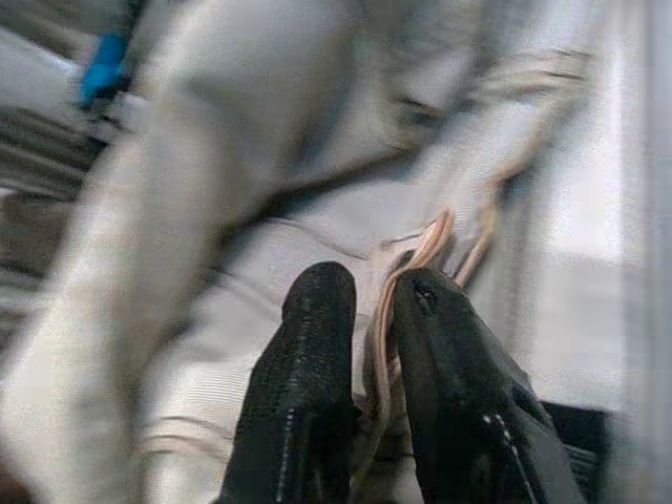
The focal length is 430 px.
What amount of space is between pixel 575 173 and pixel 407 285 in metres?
0.064

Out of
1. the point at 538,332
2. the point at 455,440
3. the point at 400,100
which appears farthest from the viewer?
the point at 400,100

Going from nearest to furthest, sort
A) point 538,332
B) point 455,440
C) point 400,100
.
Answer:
point 455,440 → point 538,332 → point 400,100

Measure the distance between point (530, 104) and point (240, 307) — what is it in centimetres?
11.5

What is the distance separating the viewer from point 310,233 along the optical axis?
0.162 m

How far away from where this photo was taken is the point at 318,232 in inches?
6.32

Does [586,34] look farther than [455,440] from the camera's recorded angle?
Yes

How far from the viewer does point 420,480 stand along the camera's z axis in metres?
0.070

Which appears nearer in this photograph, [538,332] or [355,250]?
[538,332]

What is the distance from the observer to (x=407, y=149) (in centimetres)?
14.9

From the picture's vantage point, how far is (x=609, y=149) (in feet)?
0.369

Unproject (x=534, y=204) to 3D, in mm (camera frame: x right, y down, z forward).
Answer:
(54, -13, 116)

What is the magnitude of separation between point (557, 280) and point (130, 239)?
12.5 cm

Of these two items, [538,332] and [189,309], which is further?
[189,309]

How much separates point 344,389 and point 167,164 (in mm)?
99

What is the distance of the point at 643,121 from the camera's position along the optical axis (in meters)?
0.111

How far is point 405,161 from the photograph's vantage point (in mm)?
150

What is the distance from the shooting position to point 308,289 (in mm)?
83

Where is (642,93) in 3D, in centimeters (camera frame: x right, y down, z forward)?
(8.1, -4.3, 11.3)

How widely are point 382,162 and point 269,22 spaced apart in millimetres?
60

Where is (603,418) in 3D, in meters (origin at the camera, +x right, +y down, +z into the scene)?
(0.059, 0.037, 0.094)

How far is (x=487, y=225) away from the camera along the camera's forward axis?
117 mm

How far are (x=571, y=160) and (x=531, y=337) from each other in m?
0.050
